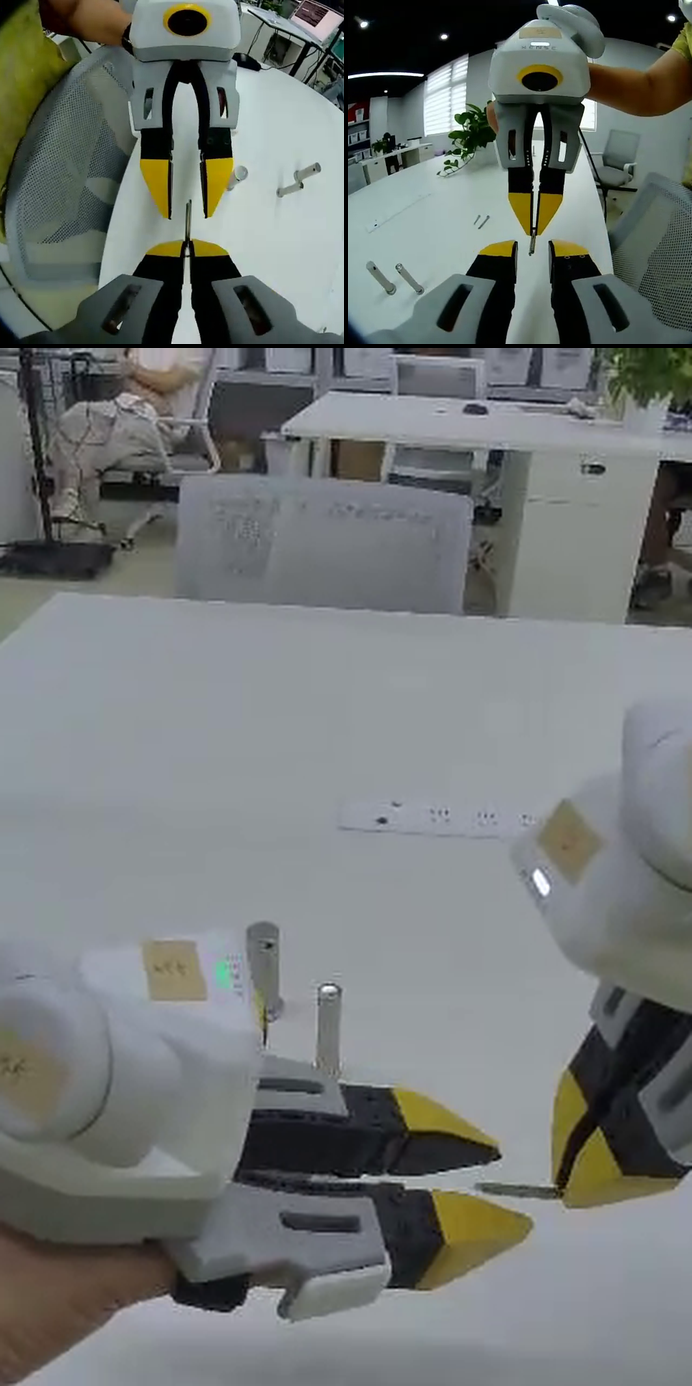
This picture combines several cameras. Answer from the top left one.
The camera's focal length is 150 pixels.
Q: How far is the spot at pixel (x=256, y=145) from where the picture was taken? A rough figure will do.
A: 262 millimetres
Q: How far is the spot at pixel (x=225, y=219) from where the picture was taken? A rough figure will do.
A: 225 millimetres
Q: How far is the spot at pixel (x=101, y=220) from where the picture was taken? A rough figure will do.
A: 264 millimetres
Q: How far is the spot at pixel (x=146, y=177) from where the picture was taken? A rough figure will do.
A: 109 millimetres
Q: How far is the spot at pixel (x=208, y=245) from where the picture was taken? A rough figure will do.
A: 96 millimetres
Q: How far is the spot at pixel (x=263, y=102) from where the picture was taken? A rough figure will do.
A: 297 millimetres
